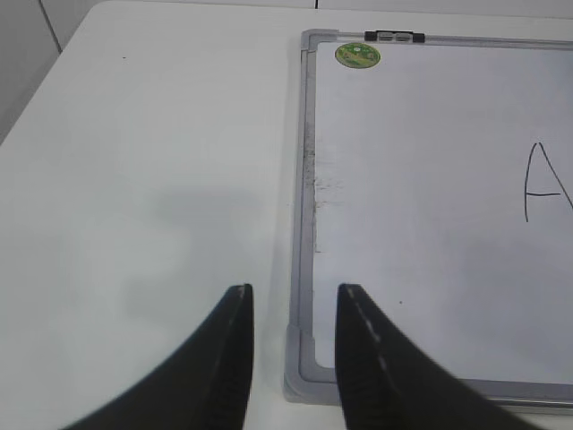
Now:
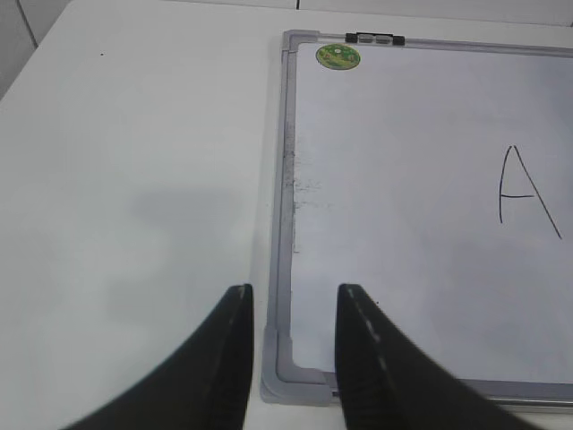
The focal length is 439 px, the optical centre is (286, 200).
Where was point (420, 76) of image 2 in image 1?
[441, 73]
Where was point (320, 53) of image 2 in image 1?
[339, 52]
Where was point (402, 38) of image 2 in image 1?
[422, 36]
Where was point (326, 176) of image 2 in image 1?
[347, 175]
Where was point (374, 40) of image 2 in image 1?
[394, 38]
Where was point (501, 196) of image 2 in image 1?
[527, 194]
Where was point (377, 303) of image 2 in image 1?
[400, 303]
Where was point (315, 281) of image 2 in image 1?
[337, 281]
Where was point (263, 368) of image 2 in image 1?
[286, 367]
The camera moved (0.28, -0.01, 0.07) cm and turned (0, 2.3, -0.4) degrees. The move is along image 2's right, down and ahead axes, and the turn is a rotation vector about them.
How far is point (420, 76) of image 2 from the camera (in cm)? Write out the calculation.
Same point in image 1: (441, 73)
Lens distortion: small
Corrected for the turn = (441, 73) rotated by (0, -2.3, 0.4) degrees = (422, 76)
Parallax in x = 422 - 420 = 2 px, too small to triangulate
Depth ≈ 53.5 cm
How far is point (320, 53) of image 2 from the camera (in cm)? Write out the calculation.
Same point in image 1: (339, 52)
Lens distortion: small
Corrected for the turn = (339, 52) rotated by (0, -2.3, 0.4) degrees = (322, 53)
Parallax in x = 322 - 320 = 2 px, too small to triangulate
Depth ≈ 55.5 cm
